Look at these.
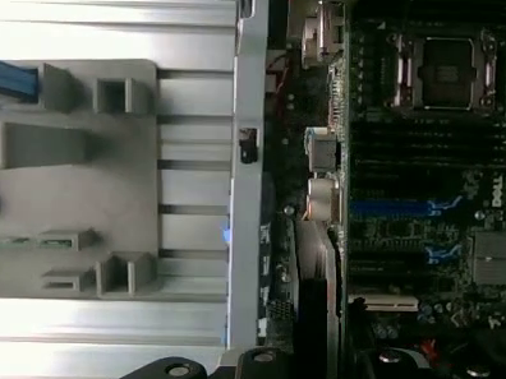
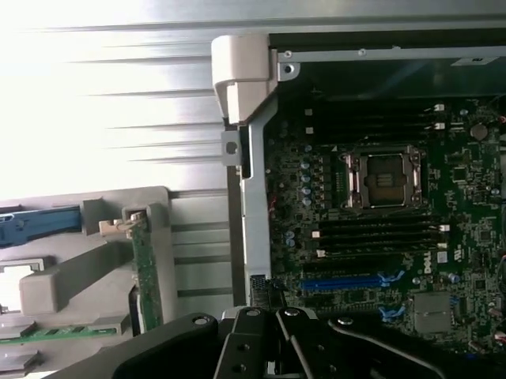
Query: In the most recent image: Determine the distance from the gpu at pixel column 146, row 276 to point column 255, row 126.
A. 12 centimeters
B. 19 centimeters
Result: B
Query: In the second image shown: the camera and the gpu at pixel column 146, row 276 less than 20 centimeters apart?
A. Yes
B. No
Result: B
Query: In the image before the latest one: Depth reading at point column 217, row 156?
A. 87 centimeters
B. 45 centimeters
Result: B
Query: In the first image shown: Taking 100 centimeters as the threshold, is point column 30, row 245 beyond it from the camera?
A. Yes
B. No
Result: B
